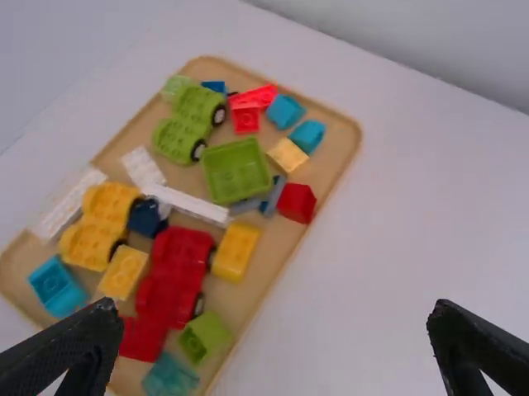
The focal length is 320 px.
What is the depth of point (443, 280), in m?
0.323
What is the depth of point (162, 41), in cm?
47.9
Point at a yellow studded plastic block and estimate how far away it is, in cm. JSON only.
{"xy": [127, 264], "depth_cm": 31.9}
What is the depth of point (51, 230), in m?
0.350
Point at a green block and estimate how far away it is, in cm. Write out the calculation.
Position in the image: (235, 168)
Edge pixels: (205, 179), (266, 163)
Apparent size = √((266 - 205)² + (179 - 163)²) = 63 px
True size ≈ 6.5 cm
Depth = focal length · true size / apparent size = 320 · 6.5 / 63 = 33.0 cm
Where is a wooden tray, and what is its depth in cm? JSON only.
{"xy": [235, 301], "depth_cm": 32.3}
